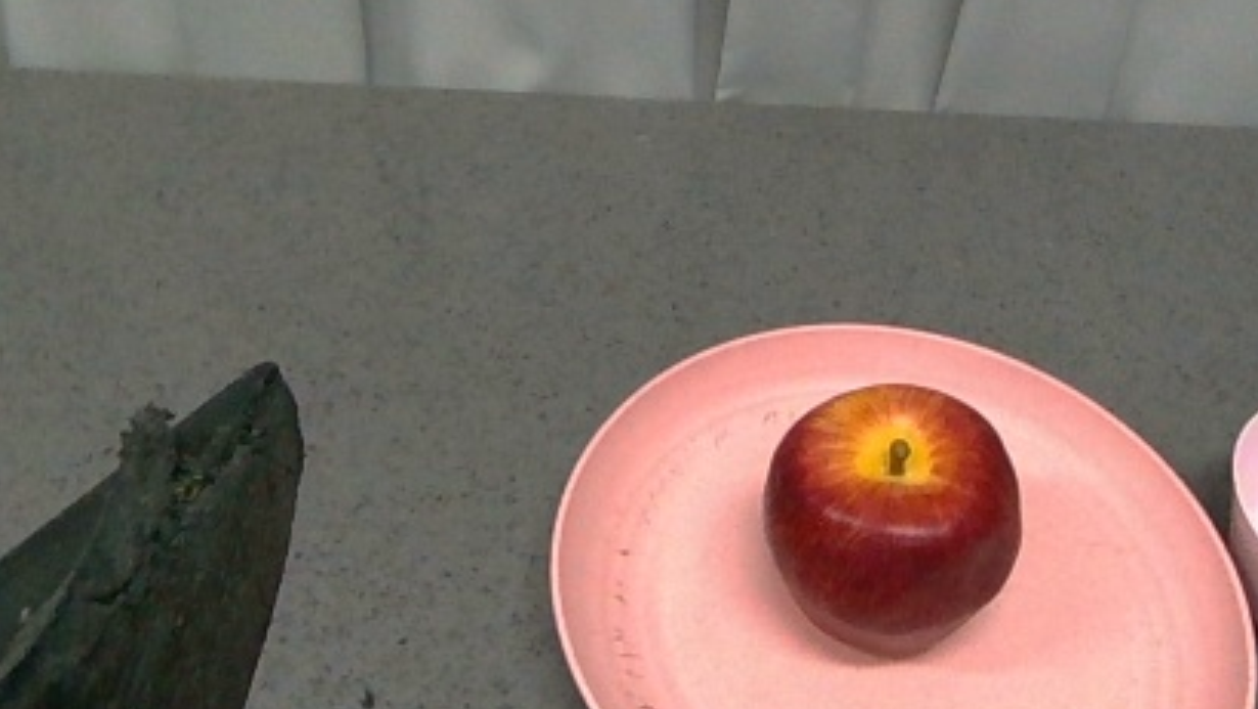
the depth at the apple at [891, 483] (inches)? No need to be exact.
15 inches
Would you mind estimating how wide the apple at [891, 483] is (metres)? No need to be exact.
0.08 metres
